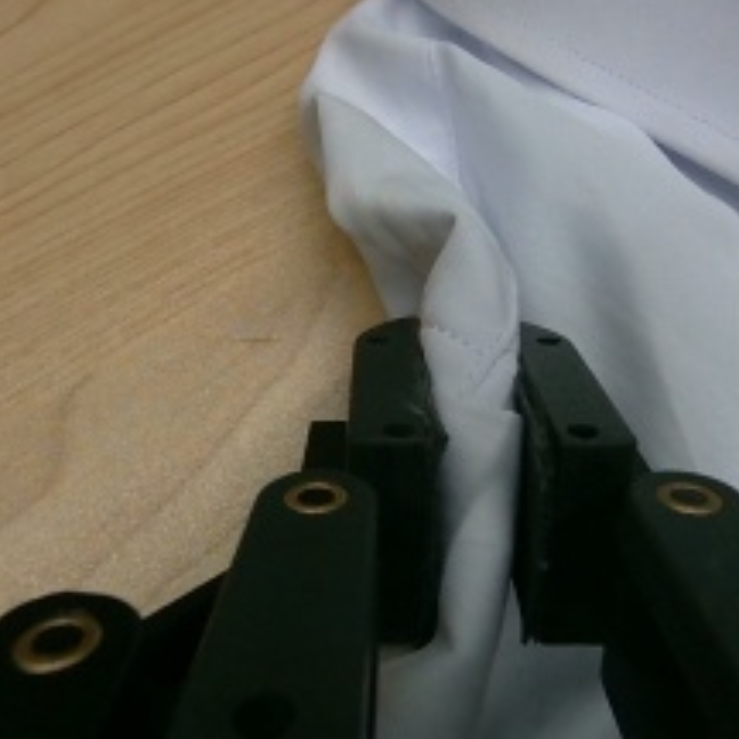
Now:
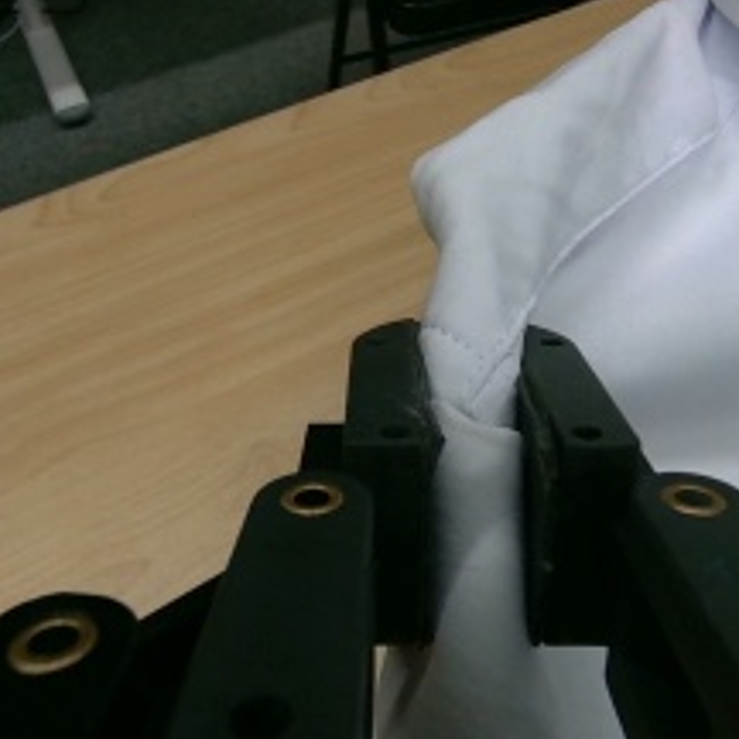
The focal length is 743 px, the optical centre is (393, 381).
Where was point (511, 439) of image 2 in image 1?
moved
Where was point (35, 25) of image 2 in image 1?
out of view
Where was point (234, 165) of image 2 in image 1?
out of view
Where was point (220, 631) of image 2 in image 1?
on the gripper
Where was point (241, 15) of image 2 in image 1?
out of view
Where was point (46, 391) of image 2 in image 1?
out of view
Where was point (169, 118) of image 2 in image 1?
out of view
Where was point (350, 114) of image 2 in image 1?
out of view
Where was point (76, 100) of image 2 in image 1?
out of view
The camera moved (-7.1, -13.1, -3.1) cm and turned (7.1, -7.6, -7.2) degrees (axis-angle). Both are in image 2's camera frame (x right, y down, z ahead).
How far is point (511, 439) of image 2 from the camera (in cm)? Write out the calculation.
Same point in image 1: it moved, so can't triangulate
Depth ≈ 9.0 cm
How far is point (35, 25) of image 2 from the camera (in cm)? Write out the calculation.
Same point in image 1: out of view, so can't triangulate
Depth ≈ 159.8 cm
